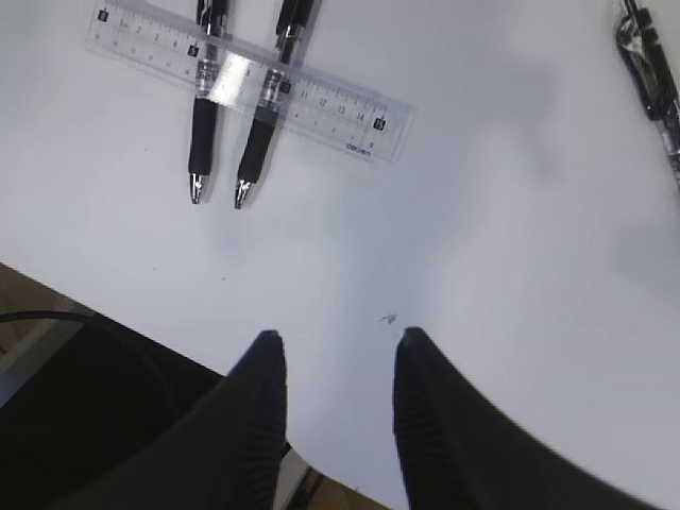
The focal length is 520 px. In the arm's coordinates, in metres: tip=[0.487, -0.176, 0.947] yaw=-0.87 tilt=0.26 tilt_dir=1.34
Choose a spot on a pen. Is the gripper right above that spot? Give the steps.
Pen: pixel (293, 31)
Going straight down, the gripper lands at: (377, 218)
Error right in the image: about -0.043 m
Error up in the image: about 0.092 m
Image right, in the arm's axes = (cos(yaw), sin(yaw)) = (cos(-0.87), sin(-0.87)) = (0.645, -0.764)
Image up, in the arm's axes = (-sin(yaw), cos(yaw)) = (0.764, 0.645)
Move = error right * image right + error up * image up = -0.043 * (0.645, -0.764) + 0.092 * (0.764, 0.645) = (0.043, 0.092) m
Target = tip + move = (0.487, -0.176) + (0.043, 0.092) = (0.530, -0.084) m
Distance to move = sqrt(0.043^2 + 0.092^2) = 0.102 m
Lined up (within 0.02 m)? 0.102 >= 0.02, so no
